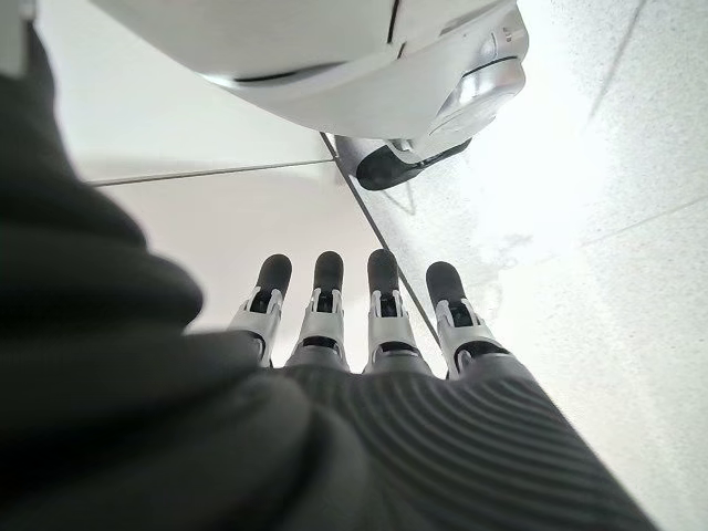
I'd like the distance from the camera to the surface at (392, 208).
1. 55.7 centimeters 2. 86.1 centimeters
1.
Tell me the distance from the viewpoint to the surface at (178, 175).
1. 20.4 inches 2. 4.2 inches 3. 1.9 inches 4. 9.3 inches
4.
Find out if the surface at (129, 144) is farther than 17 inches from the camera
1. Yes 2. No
2.
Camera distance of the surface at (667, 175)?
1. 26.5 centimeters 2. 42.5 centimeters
2.
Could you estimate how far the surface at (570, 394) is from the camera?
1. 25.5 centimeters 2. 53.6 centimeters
2.
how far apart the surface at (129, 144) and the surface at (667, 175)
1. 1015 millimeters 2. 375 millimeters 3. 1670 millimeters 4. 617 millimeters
4.
